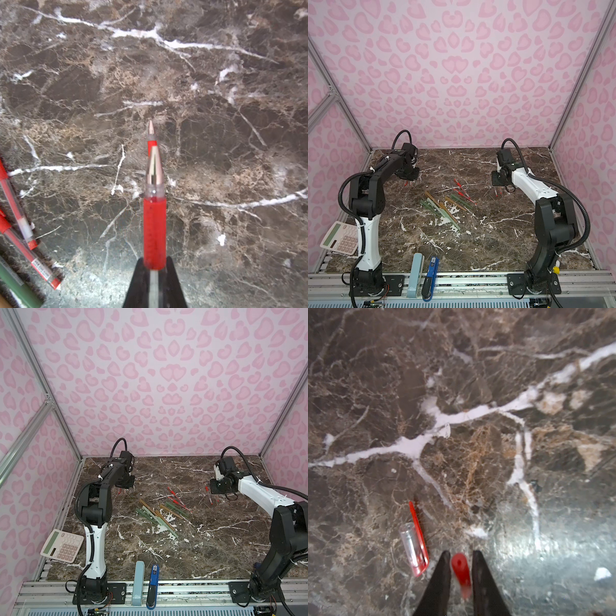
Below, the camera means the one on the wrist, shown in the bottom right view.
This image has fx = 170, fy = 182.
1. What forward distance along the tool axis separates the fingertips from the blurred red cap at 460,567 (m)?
~0.015 meters
